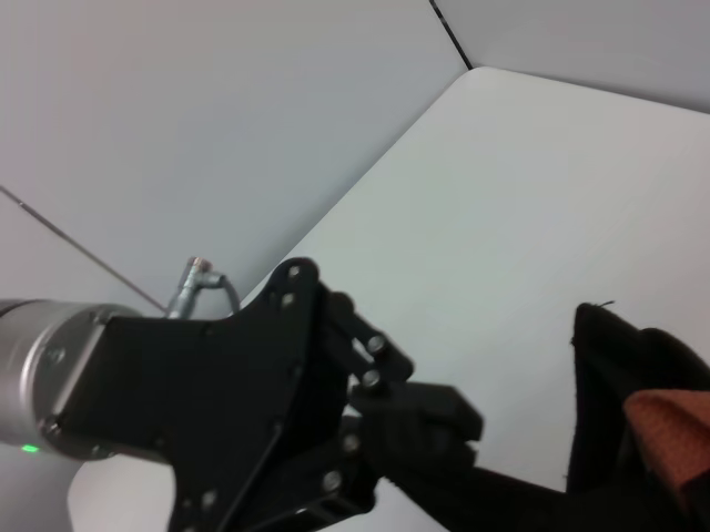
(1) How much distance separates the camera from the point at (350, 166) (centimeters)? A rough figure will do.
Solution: 73 cm
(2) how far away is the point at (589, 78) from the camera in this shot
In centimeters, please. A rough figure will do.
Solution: 59 cm
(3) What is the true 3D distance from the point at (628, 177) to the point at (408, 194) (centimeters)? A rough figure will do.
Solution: 21 cm
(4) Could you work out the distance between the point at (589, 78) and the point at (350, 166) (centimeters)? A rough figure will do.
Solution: 26 cm
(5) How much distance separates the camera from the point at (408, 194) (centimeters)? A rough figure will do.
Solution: 64 cm
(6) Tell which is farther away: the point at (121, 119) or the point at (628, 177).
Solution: the point at (121, 119)
